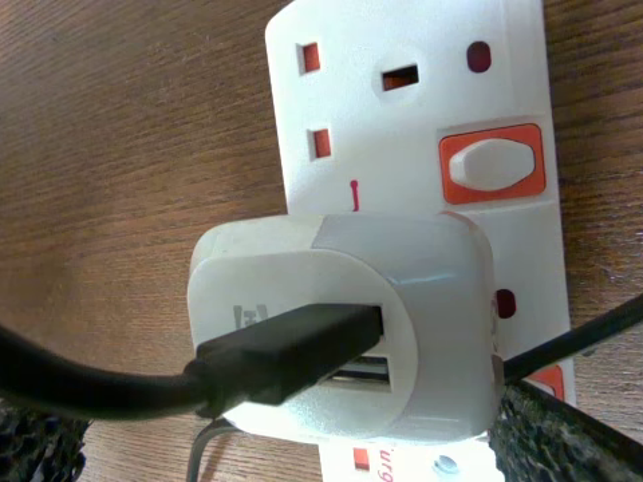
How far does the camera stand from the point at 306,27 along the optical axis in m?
0.111

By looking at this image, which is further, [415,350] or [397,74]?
[397,74]

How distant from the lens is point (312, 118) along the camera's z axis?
0.114 metres

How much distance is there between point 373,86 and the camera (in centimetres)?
10.6

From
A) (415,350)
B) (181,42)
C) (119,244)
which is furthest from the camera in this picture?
(119,244)

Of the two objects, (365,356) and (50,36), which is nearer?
(365,356)

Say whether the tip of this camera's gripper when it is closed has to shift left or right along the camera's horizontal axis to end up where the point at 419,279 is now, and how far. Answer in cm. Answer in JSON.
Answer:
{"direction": "right", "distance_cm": 2.3}

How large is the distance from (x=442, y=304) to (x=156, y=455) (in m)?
0.175

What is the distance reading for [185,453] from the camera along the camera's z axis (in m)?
0.184

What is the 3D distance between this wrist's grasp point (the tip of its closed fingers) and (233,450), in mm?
97

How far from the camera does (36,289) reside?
0.713 ft

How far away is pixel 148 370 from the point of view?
0.619 ft

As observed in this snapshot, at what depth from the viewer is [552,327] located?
0.328 ft

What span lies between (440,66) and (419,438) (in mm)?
79

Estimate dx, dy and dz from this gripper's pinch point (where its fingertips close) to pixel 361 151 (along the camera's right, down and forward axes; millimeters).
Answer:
(16, -57, 14)

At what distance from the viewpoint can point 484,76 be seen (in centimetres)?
9.8

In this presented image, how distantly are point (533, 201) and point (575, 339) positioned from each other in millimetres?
30

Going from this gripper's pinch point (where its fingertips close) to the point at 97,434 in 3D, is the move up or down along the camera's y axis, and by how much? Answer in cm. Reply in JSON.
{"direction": "down", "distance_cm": 6.2}

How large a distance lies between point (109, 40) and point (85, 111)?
0.108ft

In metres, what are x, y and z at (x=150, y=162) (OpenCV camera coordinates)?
(-0.070, -0.032, 0.174)

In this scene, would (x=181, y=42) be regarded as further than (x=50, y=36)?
No

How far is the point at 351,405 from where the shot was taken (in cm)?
8.0

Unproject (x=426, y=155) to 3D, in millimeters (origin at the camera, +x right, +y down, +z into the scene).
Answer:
(24, -20, 103)

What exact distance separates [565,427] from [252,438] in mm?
124

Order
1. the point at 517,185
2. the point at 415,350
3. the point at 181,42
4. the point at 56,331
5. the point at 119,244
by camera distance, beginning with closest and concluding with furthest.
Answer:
the point at 415,350 < the point at 517,185 < the point at 181,42 < the point at 119,244 < the point at 56,331

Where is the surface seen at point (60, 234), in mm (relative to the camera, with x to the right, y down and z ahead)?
(-128, -3, 204)
